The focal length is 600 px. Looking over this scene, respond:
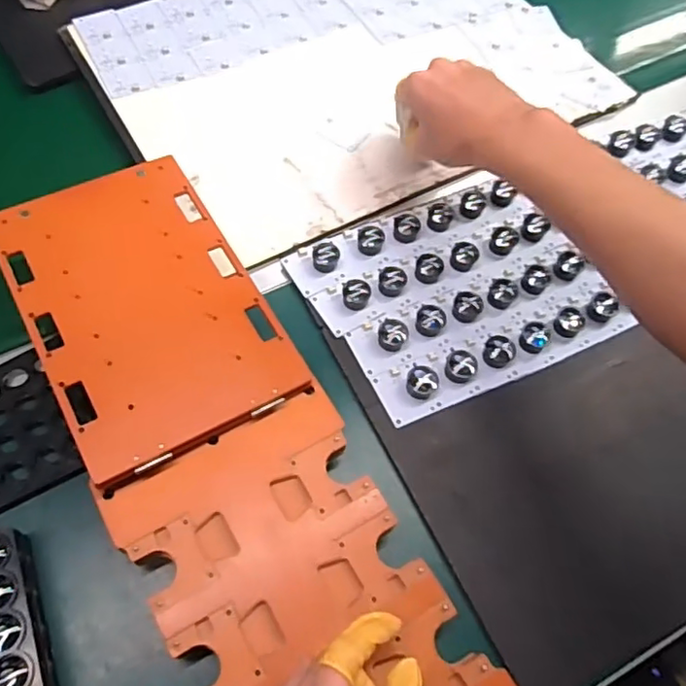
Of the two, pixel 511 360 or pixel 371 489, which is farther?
pixel 511 360

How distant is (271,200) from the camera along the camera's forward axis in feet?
1.765

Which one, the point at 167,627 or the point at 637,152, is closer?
the point at 167,627

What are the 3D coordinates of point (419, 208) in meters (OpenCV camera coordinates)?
(0.064, -0.118, 0.540)

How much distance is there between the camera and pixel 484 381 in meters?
0.474

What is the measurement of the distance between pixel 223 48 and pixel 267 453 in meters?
0.448

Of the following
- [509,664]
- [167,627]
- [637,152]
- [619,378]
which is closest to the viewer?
[167,627]

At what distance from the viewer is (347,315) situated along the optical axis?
0.489 m

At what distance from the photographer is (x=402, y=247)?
523 millimetres

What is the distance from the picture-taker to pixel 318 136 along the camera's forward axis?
0.577 m

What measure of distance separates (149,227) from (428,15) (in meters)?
0.430

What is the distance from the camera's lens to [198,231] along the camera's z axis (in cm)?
45.5

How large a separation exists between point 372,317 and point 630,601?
26.0 cm

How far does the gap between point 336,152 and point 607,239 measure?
0.915 feet

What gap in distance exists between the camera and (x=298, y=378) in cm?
41.7

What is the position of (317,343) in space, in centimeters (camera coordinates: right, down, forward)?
(-2.2, 0.0, 47.8)

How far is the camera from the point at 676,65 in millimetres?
675

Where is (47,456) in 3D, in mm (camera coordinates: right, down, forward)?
(-212, 81, 405)

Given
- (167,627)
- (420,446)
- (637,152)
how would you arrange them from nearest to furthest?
1. (167,627)
2. (420,446)
3. (637,152)

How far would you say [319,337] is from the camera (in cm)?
48.1

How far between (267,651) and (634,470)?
0.299m

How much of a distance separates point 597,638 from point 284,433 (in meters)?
0.235

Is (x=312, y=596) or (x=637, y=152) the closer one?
(x=312, y=596)
